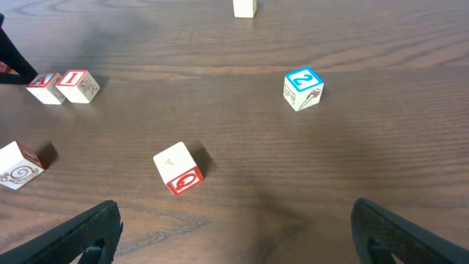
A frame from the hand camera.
> If the arm adds an item to the right end of the row formed by the block at column 178, row 169 and the white cube at column 303, row 85, which one does it go next to, the block at column 178, row 169 or the white cube at column 303, row 85?
The white cube
> A crop window is centered on the white cube at column 303, row 85. To re-center it on the block at column 178, row 169, which way should it slide, left or right?
Left
> Reading the photo as a north-up map, which of the block at column 178, row 169 or the white cube at column 303, row 85 would you reach first when walking in from its southern edge?
The block
